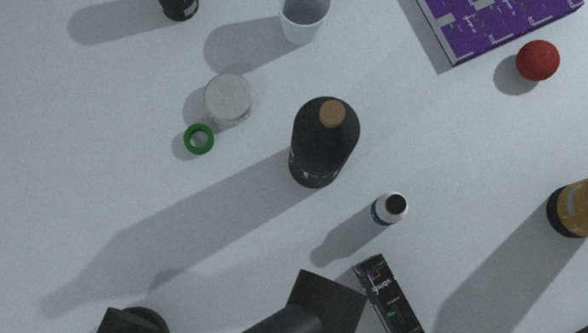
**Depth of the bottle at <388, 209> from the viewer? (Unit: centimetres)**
From where the picture was taken, the bottle at <388, 209> is about 92.1 cm away.

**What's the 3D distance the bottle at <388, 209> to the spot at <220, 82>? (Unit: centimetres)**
The estimated distance from the spot at <220, 82> to the bottle at <388, 209> is 34.6 cm.

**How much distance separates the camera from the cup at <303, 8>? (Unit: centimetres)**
The depth of the cup at <303, 8> is 107.2 cm.

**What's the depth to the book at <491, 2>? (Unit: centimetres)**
The book at <491, 2> has a depth from the camera of 107.0 cm.

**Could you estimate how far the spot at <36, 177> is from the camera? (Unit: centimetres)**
As far as I can tell, the spot at <36, 177> is 101.8 cm from the camera.

